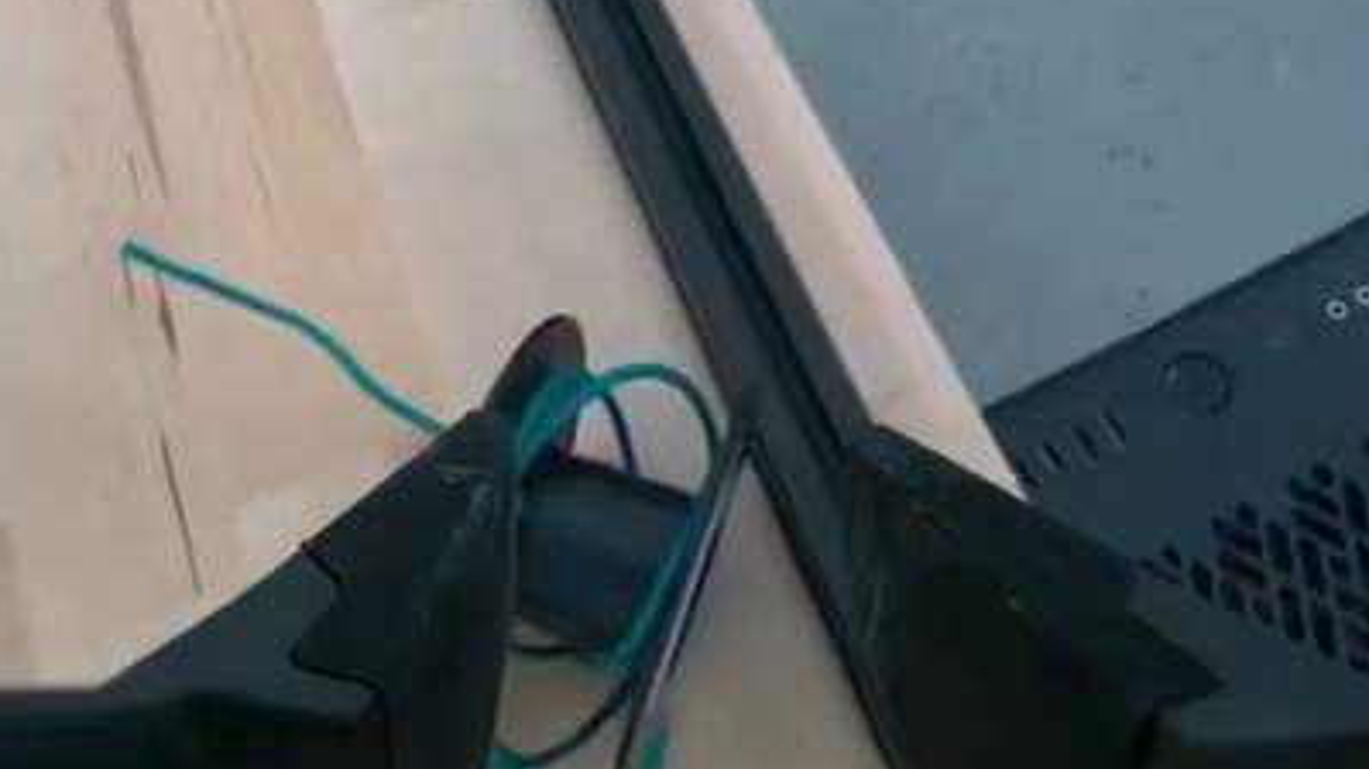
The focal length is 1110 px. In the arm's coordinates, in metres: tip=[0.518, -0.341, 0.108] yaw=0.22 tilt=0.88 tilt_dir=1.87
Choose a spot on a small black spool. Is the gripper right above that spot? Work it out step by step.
Small black spool: at (595, 551)
Spot straight below the gripper: (695, 617)
Gap right in the image ≈ -0.015 m
Gap up in the image ≈ 0.008 m
Image right, in the arm's axes = (cos(yaw), sin(yaw)) = (cos(0.22), sin(0.22)) = (0.976, 0.218)
Image up, in the arm's axes = (-sin(yaw), cos(yaw)) = (-0.218, 0.976)
Move = gap right × image right + gap up × image up = -0.015 × (0.976, 0.218) + 0.008 × (-0.218, 0.976) = (-0.016, 0.005) m
New position = tip + move = (0.518, -0.341) + (-0.016, 0.005) = (0.502, -0.336) m
Length of the move = √((-0.016)² + 0.005²) = 0.017 m
Lined up (within 0.02 m)? 0.017 < 0.02, so yes
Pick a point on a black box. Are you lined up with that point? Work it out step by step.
Black box: at (1336, 475)
Spot straight below the gripper: (695, 617)
Gap right in the image ≈ 0.218 m
Gap up in the image ≈ 0.086 m
Image right, in the arm's axes = (cos(yaw), sin(yaw)) = (cos(0.22), sin(0.22)) = (0.976, 0.218)
Image up, in the arm's axes = (-sin(yaw), cos(yaw)) = (-0.218, 0.976)
Move = gap right × image right + gap up × image up = 0.218 × (0.976, 0.218) + 0.086 × (-0.218, 0.976) = (0.194, 0.131) m
New position = tip + move = (0.518, -0.341) + (0.194, 0.131) = (0.712, -0.210) m
Length of the move = √(0.194² + 0.131²) = 0.234 m
Lined up (within 0.02 m)? 0.234 ≥ 0.02, so no
